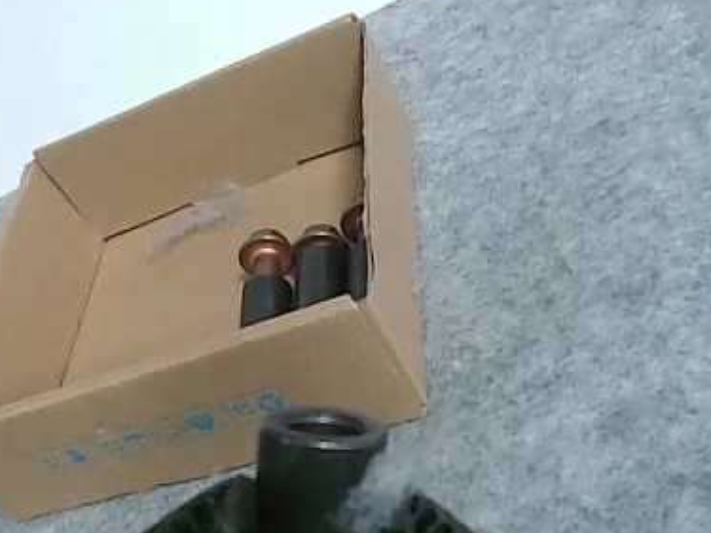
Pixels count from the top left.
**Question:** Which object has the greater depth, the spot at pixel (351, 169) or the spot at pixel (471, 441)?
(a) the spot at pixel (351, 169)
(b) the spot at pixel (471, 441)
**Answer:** (a) the spot at pixel (351, 169)

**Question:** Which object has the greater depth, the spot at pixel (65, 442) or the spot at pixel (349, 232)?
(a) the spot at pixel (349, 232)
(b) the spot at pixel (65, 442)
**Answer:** (a) the spot at pixel (349, 232)

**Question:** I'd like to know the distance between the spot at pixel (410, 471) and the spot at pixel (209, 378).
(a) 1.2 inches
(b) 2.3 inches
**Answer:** (b) 2.3 inches

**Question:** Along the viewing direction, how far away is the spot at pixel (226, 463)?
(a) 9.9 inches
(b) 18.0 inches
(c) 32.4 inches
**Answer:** (a) 9.9 inches

